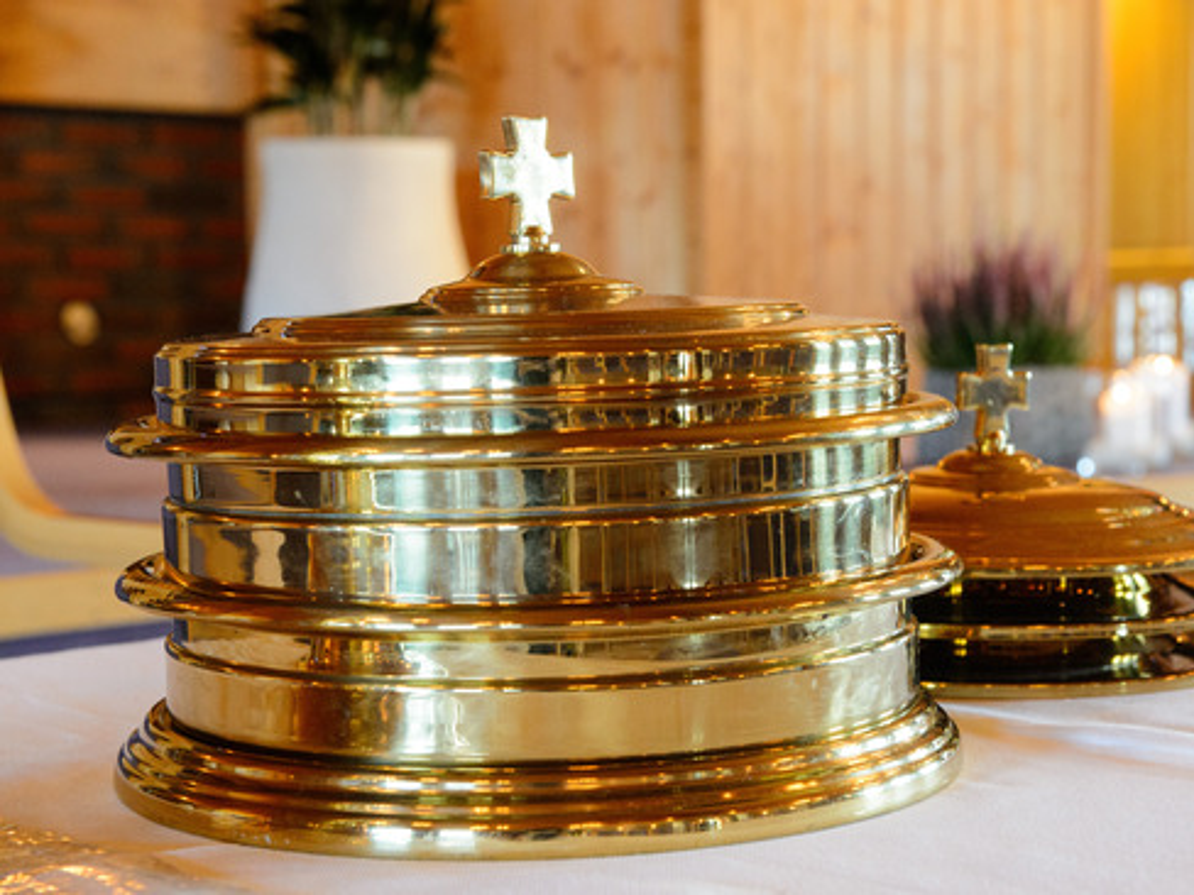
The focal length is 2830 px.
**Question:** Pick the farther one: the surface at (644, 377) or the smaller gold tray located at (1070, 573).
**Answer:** The smaller gold tray located at (1070, 573)

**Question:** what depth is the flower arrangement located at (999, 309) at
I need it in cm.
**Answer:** 328.4 centimetres

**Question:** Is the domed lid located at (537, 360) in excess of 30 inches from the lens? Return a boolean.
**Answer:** True

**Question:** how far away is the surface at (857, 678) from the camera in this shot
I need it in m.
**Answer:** 1.105 metres

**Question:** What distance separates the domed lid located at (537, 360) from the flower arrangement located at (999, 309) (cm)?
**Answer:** 228.8 centimetres

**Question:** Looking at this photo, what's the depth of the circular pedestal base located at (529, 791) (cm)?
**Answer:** 104.4 centimetres

